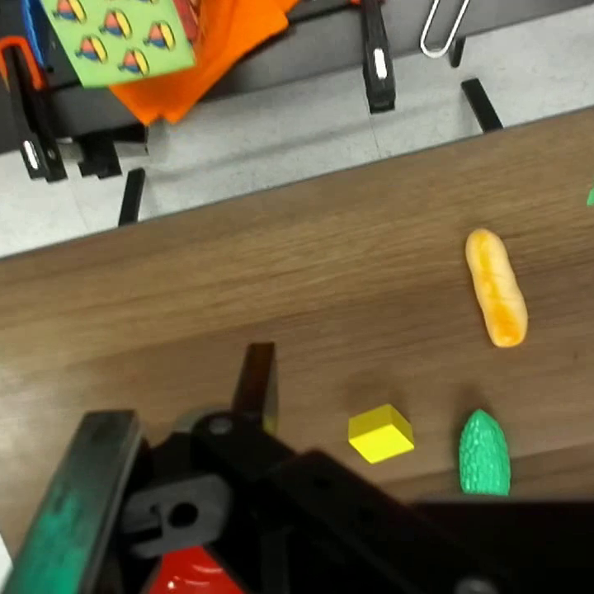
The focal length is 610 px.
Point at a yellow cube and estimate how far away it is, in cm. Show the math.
Pixel: (380, 430)
Edge pixels: (351, 444), (408, 423)
Size in the image = sqrt((408 - 351)^2 + (444 - 423)^2) = 61 px
Real size ≈ 5.3 cm
Distance from the camera = focal length * real size / size in the image = 610 * 5.3 / 61 = 53.0 cm
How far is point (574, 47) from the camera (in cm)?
114.5
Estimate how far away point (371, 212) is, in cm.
49.6
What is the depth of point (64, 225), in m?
1.24
